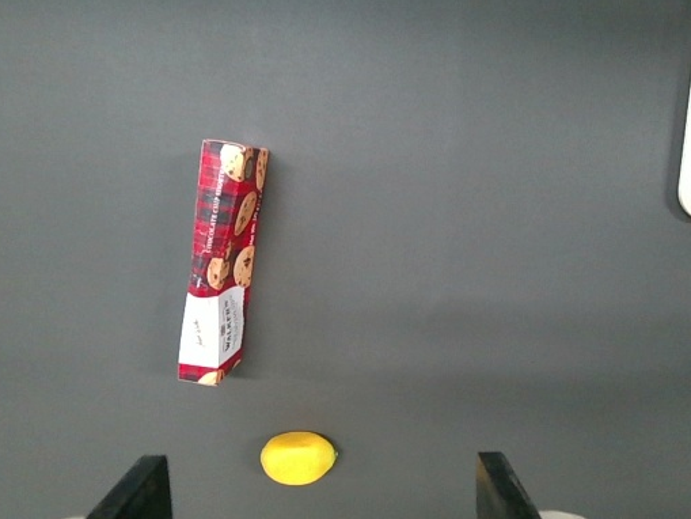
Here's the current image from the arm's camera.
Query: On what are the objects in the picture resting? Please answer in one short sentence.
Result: The objects are resting on a plain grey surface.
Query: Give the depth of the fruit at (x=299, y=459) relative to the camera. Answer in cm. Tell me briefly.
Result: From the viewpoint of this photo, the fruit at (x=299, y=459) is 55.2 centimeters away.
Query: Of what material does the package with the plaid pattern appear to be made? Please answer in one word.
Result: Cardboard
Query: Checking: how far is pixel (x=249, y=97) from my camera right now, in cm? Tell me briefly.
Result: Measured from the camera, pixel (x=249, y=97) is 53.5 centimeters away.
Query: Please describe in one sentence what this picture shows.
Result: The picture shows a red plaid cookie box and a yellow lemon on a plain grey surface, with dark gripper fingers at the bottom edge and part of a white object at the right edge.
